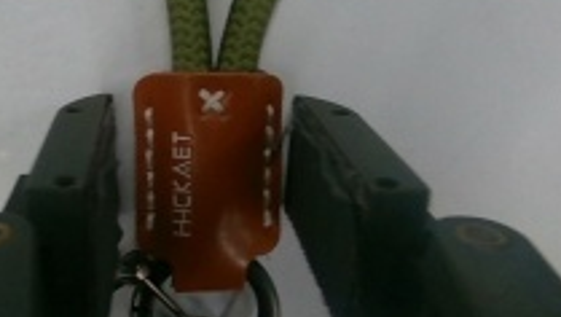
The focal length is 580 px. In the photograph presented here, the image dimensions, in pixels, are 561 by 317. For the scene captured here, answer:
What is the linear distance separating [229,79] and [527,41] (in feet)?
0.198

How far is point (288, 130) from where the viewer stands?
11.0 centimetres

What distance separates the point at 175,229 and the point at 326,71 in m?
0.041

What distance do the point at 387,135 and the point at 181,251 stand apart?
0.046 meters

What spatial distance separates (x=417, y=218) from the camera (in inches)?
3.02

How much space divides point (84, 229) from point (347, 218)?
3.4 cm

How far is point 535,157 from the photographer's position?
0.127m

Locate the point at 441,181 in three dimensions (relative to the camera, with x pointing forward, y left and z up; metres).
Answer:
(0.124, -0.031, -0.004)

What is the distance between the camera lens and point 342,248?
0.265 ft

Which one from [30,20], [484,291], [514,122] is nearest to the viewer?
[484,291]

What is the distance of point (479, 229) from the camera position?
7.9 centimetres

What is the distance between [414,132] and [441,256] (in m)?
0.050

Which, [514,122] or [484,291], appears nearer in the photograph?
[484,291]

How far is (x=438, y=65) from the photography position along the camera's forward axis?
0.119m

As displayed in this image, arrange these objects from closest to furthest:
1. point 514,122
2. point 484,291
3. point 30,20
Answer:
point 484,291, point 30,20, point 514,122

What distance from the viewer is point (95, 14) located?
10.1 cm

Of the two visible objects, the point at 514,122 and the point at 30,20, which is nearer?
the point at 30,20

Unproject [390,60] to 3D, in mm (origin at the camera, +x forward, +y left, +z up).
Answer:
(116, -20, 19)

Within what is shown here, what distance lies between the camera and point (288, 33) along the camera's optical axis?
110 mm

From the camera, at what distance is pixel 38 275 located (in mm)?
65

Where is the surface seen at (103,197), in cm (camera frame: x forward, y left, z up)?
(8.3, 2.6, -0.6)

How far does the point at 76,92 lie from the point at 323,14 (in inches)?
1.89
